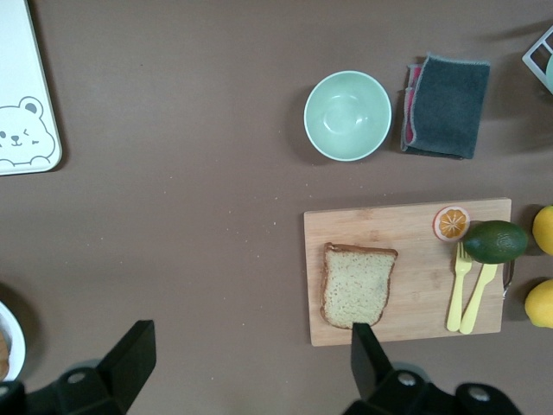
Input: Which lies at the greater depth: pixel column 131, row 380 or pixel column 194, row 276?
Output: pixel column 194, row 276
Input: For this image, determine the depth of pixel column 371, row 175.
Output: 20.8 inches
Input: Could you estimate how far pixel column 45, row 62 is from the camera?
Output: 19.3 inches
